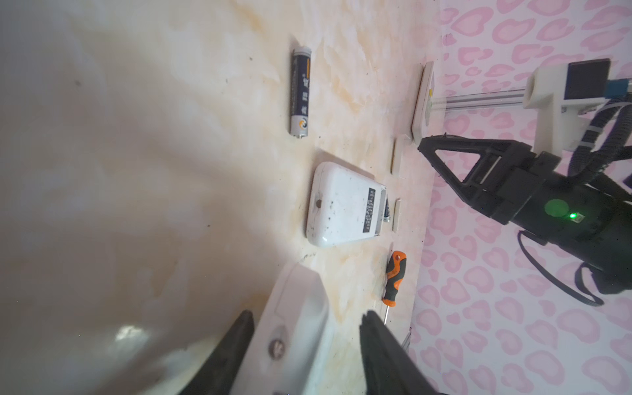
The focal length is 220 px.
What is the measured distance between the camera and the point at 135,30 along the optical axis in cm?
6.6

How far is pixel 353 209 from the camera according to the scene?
0.553ft

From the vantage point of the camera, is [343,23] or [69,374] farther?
[343,23]

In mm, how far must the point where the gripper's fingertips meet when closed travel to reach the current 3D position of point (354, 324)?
192

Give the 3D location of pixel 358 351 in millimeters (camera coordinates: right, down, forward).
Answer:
(65, 185, 283)

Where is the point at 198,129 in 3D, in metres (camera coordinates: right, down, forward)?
(-0.042, -0.024, 0.085)

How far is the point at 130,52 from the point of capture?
0.065 m

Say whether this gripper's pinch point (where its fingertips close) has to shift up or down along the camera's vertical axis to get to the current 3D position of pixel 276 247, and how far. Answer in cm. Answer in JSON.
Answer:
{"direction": "up", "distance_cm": 2.4}

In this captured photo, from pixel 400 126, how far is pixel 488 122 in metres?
0.625

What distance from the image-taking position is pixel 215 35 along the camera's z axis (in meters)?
0.085

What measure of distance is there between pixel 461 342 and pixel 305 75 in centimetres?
85.6

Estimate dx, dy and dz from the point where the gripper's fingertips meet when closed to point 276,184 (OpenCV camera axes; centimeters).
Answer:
(-1.7, -5.8, 2.9)

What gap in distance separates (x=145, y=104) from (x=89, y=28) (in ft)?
0.063

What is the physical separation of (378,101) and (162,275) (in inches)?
9.19

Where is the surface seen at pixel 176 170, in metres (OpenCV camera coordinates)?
(-0.047, -0.009, 0.080)

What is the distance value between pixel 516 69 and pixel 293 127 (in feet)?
2.630

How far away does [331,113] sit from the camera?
0.527 ft

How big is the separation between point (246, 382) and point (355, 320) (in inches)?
8.73

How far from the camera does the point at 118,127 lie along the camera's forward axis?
0.214 ft

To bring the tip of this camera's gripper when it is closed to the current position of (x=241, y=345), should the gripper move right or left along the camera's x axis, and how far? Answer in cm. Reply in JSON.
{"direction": "left", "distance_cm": 2.2}

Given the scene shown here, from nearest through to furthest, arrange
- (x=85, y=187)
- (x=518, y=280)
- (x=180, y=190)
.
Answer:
(x=85, y=187) < (x=180, y=190) < (x=518, y=280)

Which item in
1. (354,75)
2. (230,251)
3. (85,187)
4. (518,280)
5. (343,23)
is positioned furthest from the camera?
(518,280)

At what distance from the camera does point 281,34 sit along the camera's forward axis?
0.113m

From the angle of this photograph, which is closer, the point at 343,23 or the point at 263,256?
the point at 263,256

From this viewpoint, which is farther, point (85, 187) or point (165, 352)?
point (165, 352)

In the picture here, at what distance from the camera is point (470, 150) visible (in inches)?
9.30

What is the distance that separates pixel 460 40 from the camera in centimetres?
54.9
